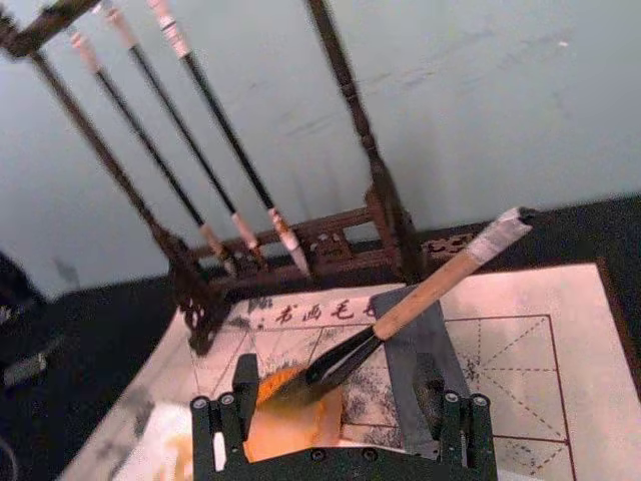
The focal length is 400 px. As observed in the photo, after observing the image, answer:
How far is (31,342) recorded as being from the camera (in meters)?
0.726

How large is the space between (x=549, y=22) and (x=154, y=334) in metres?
0.562

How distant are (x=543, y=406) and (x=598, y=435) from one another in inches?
1.22

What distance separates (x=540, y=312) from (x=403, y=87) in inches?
9.22

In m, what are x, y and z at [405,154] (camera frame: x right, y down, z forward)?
(0.093, -0.092, 0.419)

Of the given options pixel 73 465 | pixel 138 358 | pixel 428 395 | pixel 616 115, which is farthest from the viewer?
pixel 138 358

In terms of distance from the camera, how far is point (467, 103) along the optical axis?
0.369 metres

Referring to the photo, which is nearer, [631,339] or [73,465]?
[631,339]

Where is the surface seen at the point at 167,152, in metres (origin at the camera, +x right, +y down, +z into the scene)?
(-0.200, -0.117, 0.522)

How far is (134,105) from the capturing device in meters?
0.492

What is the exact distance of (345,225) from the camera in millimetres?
348

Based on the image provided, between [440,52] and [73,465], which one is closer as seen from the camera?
[440,52]

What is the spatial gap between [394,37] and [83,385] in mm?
558

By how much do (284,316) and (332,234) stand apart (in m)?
0.132

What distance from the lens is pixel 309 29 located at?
1.216 ft

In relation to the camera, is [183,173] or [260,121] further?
[183,173]

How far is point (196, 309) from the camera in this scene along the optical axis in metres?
0.455

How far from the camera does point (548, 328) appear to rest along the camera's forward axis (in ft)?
0.960

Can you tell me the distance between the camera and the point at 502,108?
0.362 m

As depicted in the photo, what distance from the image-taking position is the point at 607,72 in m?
0.320

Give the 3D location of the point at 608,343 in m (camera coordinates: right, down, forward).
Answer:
(0.196, 0.069, 0.264)

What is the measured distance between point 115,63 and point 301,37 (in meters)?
0.240

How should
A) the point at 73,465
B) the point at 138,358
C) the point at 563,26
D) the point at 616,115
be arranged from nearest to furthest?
the point at 563,26
the point at 616,115
the point at 73,465
the point at 138,358
